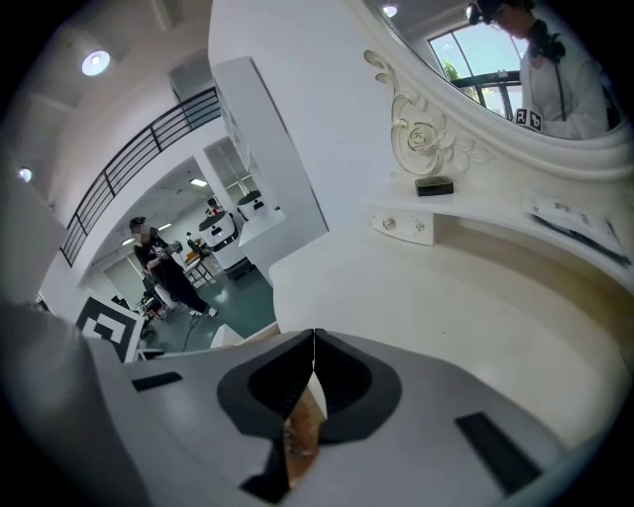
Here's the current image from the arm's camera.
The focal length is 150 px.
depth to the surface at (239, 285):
83.5 inches.
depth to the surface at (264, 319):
53.1 inches.
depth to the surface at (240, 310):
63.6 inches.
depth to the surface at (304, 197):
37.2 inches.
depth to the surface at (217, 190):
95.6 inches.
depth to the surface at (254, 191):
84.4 inches.
